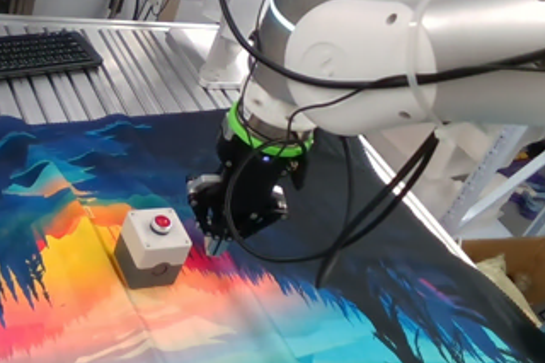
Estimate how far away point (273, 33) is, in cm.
71.2
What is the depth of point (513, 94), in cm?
45.0
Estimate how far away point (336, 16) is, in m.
0.528
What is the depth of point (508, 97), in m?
0.454
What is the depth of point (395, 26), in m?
0.497
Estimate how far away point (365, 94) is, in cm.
52.0
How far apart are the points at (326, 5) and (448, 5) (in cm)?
8.8
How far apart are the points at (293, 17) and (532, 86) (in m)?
0.274
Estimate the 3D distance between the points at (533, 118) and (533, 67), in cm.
3.9
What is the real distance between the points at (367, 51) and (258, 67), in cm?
23.0
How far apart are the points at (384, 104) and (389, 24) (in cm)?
5.3
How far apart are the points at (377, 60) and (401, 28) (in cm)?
2.6
